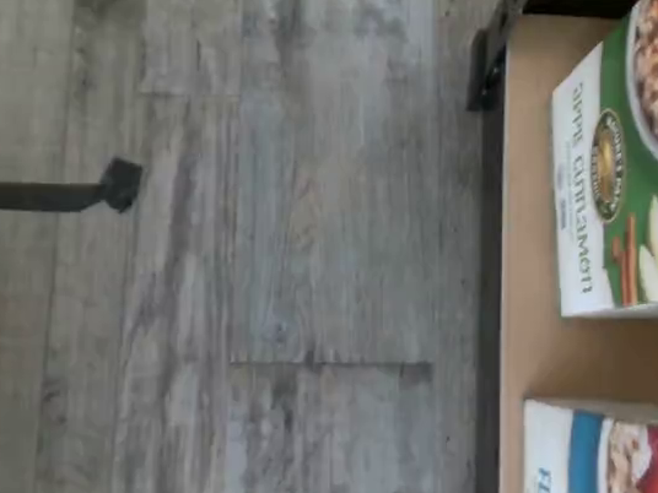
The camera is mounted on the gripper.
camera depth of the surface at x=592, y=428:
29.3 cm
range to the surface at x=551, y=379:
39.4 cm
sensor-to-surface at x=442, y=431 distance:
46.7 cm
lens-to-surface at x=370, y=133 distance:
50.0 cm
camera-to-surface at x=436, y=301 distance:
48.0 cm
the surface at x=21, y=255 z distance from camera:
49.3 cm
straight-line distance the surface at x=551, y=379 to the surface at x=436, y=301:
10.6 cm
